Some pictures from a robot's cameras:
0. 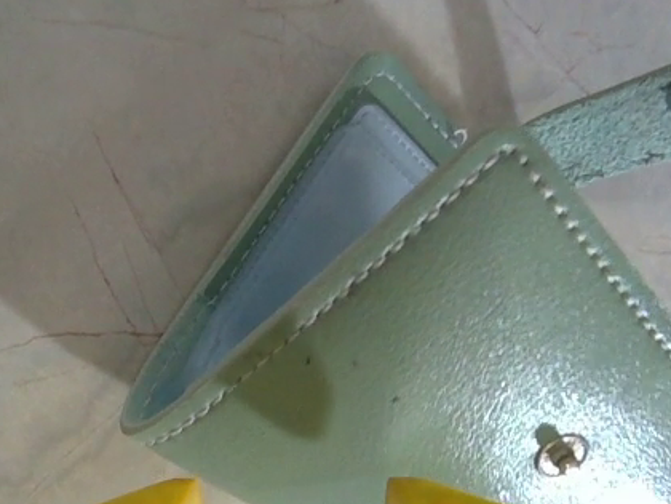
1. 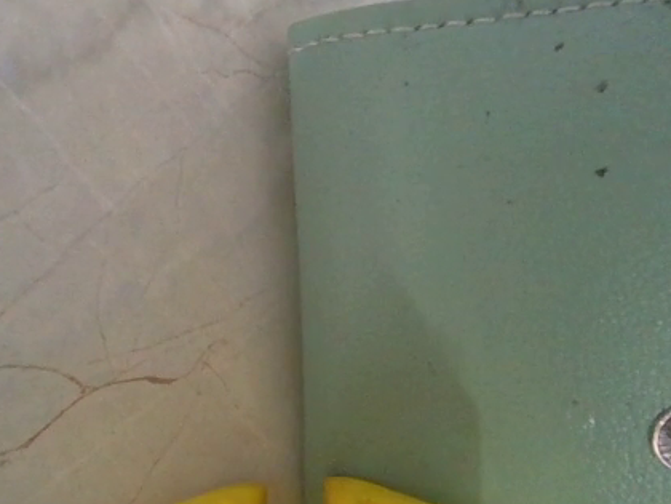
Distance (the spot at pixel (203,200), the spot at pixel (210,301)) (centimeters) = 1.4
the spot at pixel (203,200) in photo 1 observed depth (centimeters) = 8.3
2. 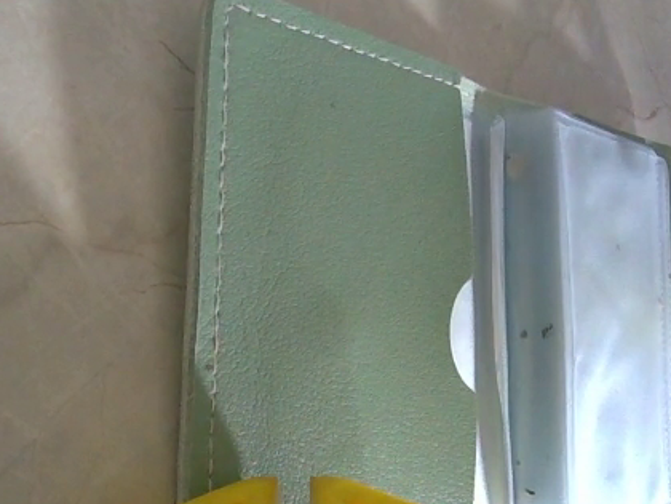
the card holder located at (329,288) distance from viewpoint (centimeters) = 10.9
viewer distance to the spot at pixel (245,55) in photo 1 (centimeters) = 8.6
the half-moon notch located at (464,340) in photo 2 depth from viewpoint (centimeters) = 12.9
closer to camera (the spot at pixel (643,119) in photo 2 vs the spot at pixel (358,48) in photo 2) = spot at pixel (358,48) in photo 2
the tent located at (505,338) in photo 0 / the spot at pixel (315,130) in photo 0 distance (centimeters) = 5.4
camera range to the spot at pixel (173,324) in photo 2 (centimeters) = 9.1
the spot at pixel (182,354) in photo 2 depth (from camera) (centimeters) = 9.0
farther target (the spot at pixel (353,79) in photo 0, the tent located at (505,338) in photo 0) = spot at pixel (353,79) in photo 0
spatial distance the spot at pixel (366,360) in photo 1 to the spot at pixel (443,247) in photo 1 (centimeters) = 1.8
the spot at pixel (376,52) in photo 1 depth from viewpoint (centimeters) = 7.9
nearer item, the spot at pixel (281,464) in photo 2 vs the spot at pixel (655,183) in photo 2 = spot at pixel (281,464) in photo 2
